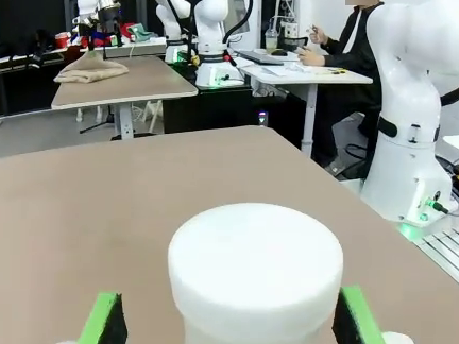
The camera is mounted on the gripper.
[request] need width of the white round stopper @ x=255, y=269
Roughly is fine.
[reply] Edge to edge, the white round stopper @ x=255, y=269 spans 5 centimeters.
